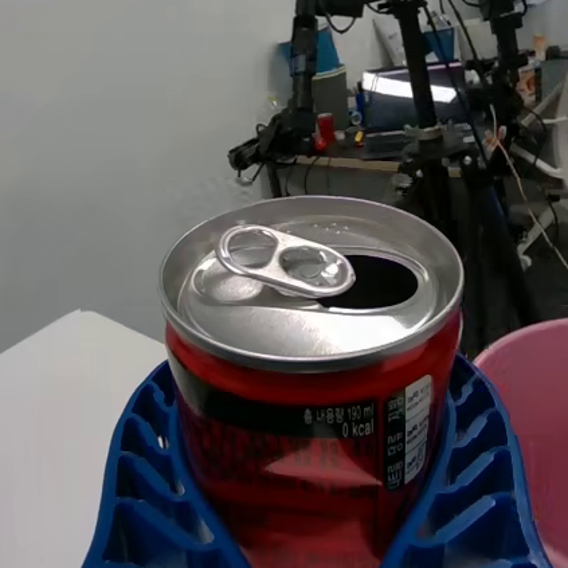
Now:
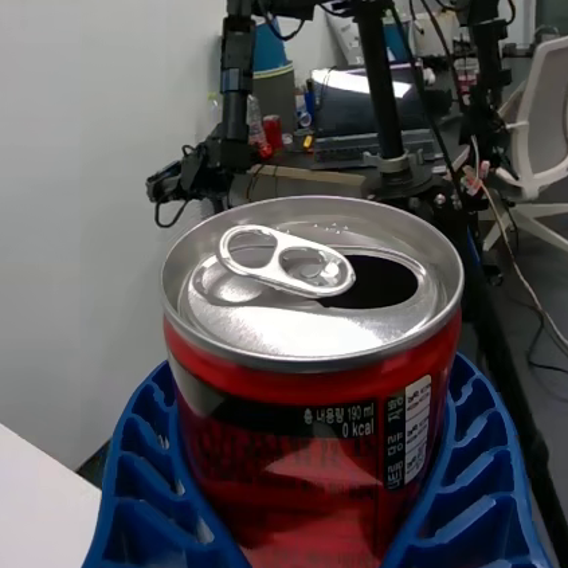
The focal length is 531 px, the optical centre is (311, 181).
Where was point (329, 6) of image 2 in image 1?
[375, 5]
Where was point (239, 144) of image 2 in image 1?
[307, 112]
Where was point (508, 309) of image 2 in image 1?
[551, 297]
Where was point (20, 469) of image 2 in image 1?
[146, 352]
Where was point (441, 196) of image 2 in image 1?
[468, 158]
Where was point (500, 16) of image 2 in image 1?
[515, 10]
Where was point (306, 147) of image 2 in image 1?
[357, 141]
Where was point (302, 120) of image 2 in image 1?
[353, 118]
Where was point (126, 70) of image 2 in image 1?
[199, 73]
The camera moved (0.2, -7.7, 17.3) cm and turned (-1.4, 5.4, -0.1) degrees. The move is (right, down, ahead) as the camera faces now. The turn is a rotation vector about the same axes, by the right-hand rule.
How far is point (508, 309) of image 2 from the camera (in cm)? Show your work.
In image 1: (551, 297)
Lens distortion: small
With the camera's turn undone = (551, 297) rotated by (1.4, -5.4, 0.1) degrees = (492, 280)
Parallax in y = 280 − 309 = -29 px
Pixels from centre = 280 − 181 = 99 px
Depth = (focal length × move down − pixels from centre × move ahead) ÷ parallax = (531 × (-7.7) − 99 × 17.3) ÷ (-29) = (-4088.7 − 1712.7) ÷ (-29) = -5801.4 ÷ (-29) = 200.0 cm
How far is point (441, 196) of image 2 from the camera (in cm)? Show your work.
In image 1: (468, 158)
Lens distortion: small
With the camera's turn undone = (468, 158) rotated by (1.4, -5.4, 0.1) degrees = (415, 146)
Parallax in y = 146 − 196 = -50 px
Pixels from centre = 146 − 181 = -35 px
Depth = (focal length × move down − pixels from centre × move ahead) ÷ parallax = (531 × (-7.7) − (-35) × 17.3) ÷ (-50) = (-4088.7 − (-605.5)) ÷ (-50) = -3483.2 ÷ (-50) = 69.7 cm
